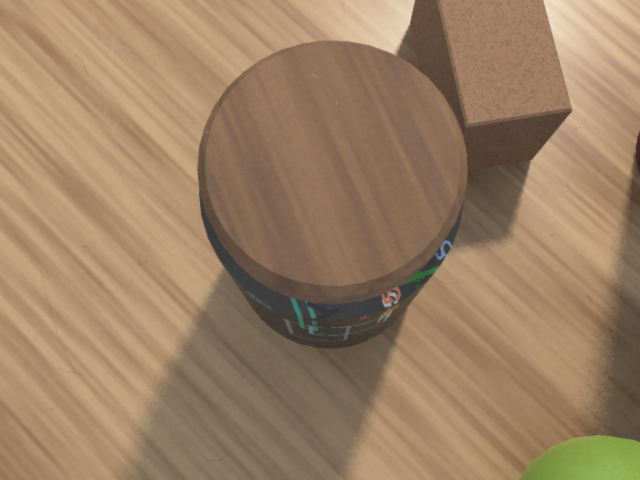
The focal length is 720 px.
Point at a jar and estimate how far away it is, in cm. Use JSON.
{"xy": [331, 188], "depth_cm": 15.8}
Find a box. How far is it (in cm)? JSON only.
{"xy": [494, 74], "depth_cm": 22.9}
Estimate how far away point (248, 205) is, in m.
0.157
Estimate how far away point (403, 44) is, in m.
0.283
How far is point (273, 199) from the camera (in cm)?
15.7
